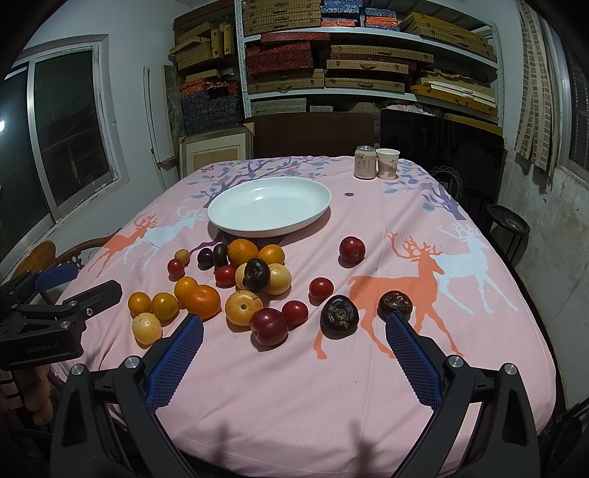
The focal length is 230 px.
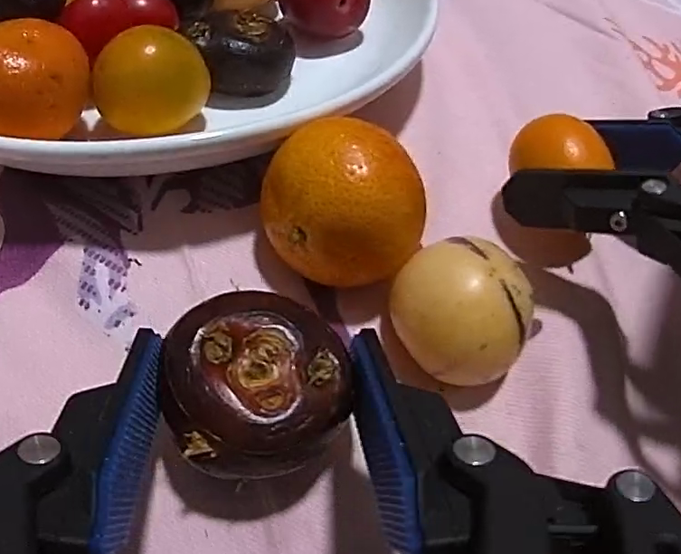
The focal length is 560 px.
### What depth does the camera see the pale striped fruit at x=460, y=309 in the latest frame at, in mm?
134

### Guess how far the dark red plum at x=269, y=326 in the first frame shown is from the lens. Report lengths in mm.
219

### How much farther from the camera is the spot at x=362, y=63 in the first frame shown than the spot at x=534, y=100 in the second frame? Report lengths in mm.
785

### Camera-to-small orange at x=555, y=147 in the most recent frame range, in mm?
168

